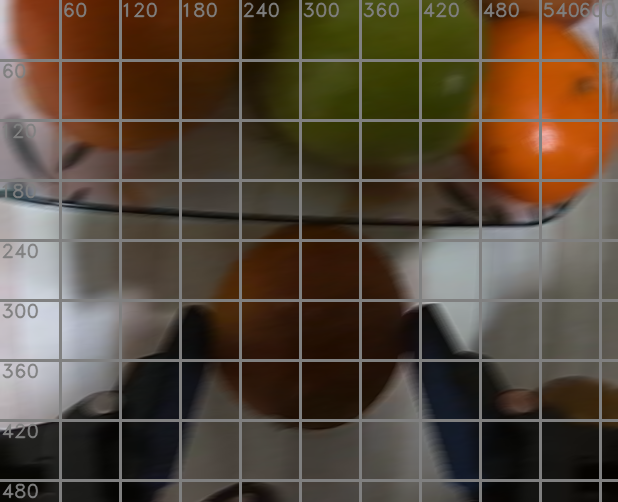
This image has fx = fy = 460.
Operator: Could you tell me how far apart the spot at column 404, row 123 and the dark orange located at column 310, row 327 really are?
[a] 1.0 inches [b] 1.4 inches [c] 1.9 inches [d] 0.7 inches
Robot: [c] 1.9 inches
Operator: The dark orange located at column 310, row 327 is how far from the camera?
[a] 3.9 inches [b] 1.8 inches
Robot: [a] 3.9 inches
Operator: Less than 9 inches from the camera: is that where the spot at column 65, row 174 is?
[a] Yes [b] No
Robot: [a] Yes
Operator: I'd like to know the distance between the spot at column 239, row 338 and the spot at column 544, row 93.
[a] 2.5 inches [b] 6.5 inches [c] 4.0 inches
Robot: [c] 4.0 inches
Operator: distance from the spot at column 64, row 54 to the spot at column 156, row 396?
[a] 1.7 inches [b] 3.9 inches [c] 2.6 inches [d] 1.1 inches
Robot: [c] 2.6 inches
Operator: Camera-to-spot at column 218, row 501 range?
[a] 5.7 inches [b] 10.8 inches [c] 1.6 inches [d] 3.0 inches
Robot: [a] 5.7 inches
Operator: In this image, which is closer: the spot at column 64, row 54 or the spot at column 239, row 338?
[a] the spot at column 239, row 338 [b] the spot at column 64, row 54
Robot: [b] the spot at column 64, row 54
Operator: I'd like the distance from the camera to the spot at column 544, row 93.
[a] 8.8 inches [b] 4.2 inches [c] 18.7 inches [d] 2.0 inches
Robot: [b] 4.2 inches
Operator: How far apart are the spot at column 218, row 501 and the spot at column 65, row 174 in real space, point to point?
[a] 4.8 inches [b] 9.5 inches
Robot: [a] 4.8 inches
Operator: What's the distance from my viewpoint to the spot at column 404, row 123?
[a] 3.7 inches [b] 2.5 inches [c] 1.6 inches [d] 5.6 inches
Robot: [a] 3.7 inches
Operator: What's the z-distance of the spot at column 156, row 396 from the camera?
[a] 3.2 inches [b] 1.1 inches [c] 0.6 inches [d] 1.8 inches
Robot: [a] 3.2 inches
